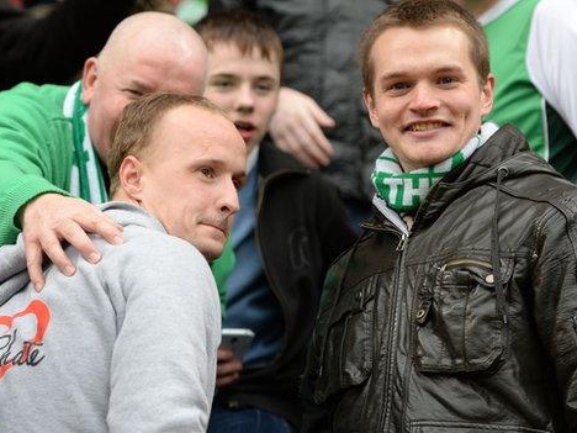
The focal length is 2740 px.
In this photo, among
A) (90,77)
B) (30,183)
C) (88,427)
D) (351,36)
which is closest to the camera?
(88,427)

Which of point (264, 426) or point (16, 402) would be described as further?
point (264, 426)

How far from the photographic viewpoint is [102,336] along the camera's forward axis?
19.3 ft

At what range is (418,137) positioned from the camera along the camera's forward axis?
7505 millimetres

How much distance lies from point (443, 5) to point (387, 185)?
66cm

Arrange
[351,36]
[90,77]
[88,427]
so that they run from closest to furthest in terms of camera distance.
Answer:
[88,427] < [90,77] < [351,36]

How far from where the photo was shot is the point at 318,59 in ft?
33.7

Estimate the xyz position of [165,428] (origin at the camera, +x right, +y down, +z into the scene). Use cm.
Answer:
(-24, 42, 539)

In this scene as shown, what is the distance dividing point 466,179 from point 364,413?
0.71 meters

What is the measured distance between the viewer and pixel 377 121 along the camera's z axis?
25.7 ft

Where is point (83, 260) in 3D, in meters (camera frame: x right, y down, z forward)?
(-0.46, 0.10, 6.19)

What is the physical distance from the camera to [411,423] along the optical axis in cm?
667

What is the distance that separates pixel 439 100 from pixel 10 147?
1253 mm

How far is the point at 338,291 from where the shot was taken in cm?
771

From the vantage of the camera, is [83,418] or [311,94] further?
[311,94]

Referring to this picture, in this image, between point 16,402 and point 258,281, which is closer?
point 16,402

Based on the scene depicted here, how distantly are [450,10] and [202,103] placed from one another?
111cm

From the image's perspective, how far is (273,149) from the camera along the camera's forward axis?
33.2 feet

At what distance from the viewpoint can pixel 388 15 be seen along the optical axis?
795cm

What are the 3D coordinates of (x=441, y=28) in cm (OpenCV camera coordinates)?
(43, -52, 767)

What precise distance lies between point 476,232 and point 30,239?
116 centimetres

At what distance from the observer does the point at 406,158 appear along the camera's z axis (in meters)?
7.58

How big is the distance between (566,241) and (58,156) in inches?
83.0
